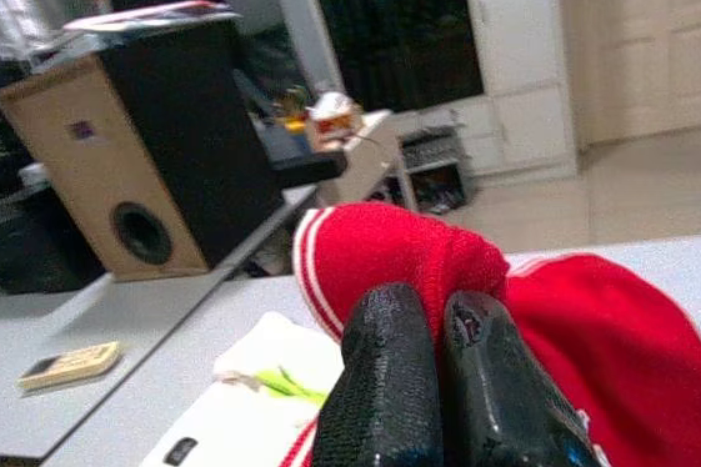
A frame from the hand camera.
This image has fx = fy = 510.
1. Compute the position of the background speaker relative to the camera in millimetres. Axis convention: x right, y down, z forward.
(-334, -184, 688)
